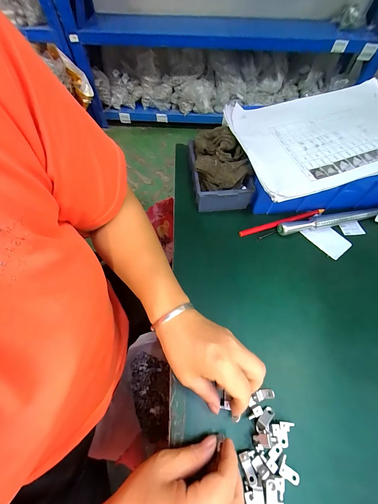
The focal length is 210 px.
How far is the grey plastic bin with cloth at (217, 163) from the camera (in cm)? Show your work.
Edges: (222, 125), (221, 211)
True size across the line of sight: about 15.4 cm
Size in pixels = sqrt((222 - 221)^2 + (211 - 125)^2) = 86 px
Distance = focal length * true size / size in pixels = 210 * 15.4 / 86 = 37.6 cm
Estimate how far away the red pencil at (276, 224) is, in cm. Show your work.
Edges: (238, 234), (324, 210)
True size across the line of sight: about 15.4 cm
Size in pixels = sqrt((324 - 238)^2 + (234 - 210)^2) = 89 px
Distance = focal length * true size / size in pixels = 210 * 15.4 / 89 = 36.3 cm
